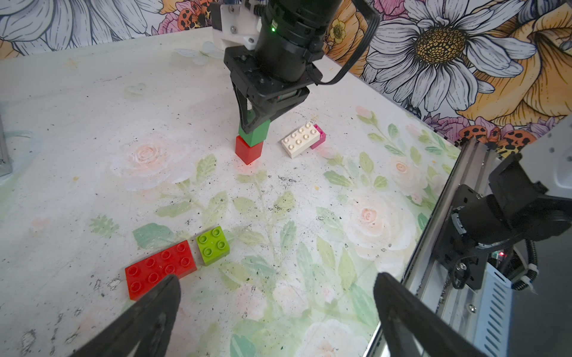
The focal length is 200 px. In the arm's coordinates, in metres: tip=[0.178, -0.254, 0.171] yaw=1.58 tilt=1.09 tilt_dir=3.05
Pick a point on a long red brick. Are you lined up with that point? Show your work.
Long red brick: at (159, 267)
Where the gripper would land if lowered vertically: (252, 308)
Offset right in the picture ≈ -0.103 m
Offset up in the picture ≈ 0.033 m
Picture right, in the arm's axes = (cos(yaw), sin(yaw)) = (cos(1.58), sin(1.58)) = (-0.009, 1.000)
Picture up, in the arm's axes = (-sin(yaw), cos(yaw)) = (-1.000, -0.009)
Move = offset right × picture right + offset up × picture up = -0.103 × (-0.009, 1.000) + 0.033 × (-1.000, -0.009) = (-0.032, -0.103) m
Target = tip + move = (0.178, -0.254) + (-0.032, -0.103) = (0.146, -0.357) m
Distance to move = √((-0.032)² + (-0.103)²) = 0.108 m
Lined up (within 0.02 m)? 0.108 ≥ 0.02, so no
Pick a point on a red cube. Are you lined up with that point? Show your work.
Red cube: at (247, 151)
Where the gripper would land if lowered vertically: (252, 308)
Offset right in the picture ≈ -0.023 m
Offset up in the picture ≈ 0.191 m
Picture right, in the arm's axes = (cos(yaw), sin(yaw)) = (cos(1.58), sin(1.58)) = (-0.009, 1.000)
Picture up, in the arm's axes = (-sin(yaw), cos(yaw)) = (-1.000, -0.009)
Move = offset right × picture right + offset up × picture up = -0.023 × (-0.009, 1.000) + 0.191 × (-1.000, -0.009) = (-0.191, -0.025) m
Target = tip + move = (0.178, -0.254) + (-0.191, -0.025) = (-0.013, -0.279) m
Distance to move = √((-0.191)² + (-0.025)²) = 0.193 m
Lined up (within 0.02 m)? 0.193 ≥ 0.02, so no
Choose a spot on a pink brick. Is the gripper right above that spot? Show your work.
Pink brick: at (318, 139)
Where the gripper would land if lowered vertically: (252, 308)
Offset right in the picture ≈ 0.099 m
Offset up in the picture ≈ 0.242 m
Picture right, in the arm's axes = (cos(yaw), sin(yaw)) = (cos(1.58), sin(1.58)) = (-0.009, 1.000)
Picture up, in the arm's axes = (-sin(yaw), cos(yaw)) = (-1.000, -0.009)
Move = offset right × picture right + offset up × picture up = 0.099 × (-0.009, 1.000) + 0.242 × (-1.000, -0.009) = (-0.243, 0.097) m
Target = tip + move = (0.178, -0.254) + (-0.243, 0.097) = (-0.065, -0.157) m
Distance to move = √((-0.243)² + 0.097²) = 0.262 m
Lined up (within 0.02 m)? 0.262 ≥ 0.02, so no
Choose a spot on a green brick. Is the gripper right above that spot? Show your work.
Green brick: at (256, 135)
Where the gripper would land if lowered vertically: (252, 308)
Offset right in the picture ≈ -0.012 m
Offset up in the picture ≈ 0.197 m
Picture right, in the arm's axes = (cos(yaw), sin(yaw)) = (cos(1.58), sin(1.58)) = (-0.009, 1.000)
Picture up, in the arm's axes = (-sin(yaw), cos(yaw)) = (-1.000, -0.009)
Move = offset right × picture right + offset up × picture up = -0.012 × (-0.009, 1.000) + 0.197 × (-1.000, -0.009) = (-0.197, -0.014) m
Target = tip + move = (0.178, -0.254) + (-0.197, -0.014) = (-0.019, -0.268) m
Distance to move = √((-0.197)² + (-0.014)²) = 0.197 m
Lined up (within 0.02 m)? 0.197 ≥ 0.02, so no
